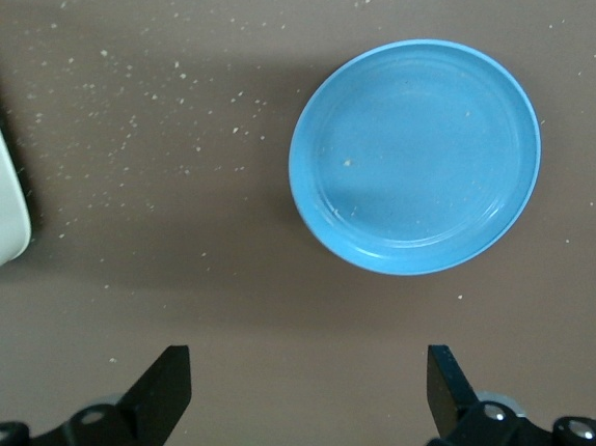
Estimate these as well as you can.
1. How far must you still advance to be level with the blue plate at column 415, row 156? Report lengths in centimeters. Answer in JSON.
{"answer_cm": 17.8}
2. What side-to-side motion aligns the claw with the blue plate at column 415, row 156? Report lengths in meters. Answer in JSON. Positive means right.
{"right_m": 0.076}
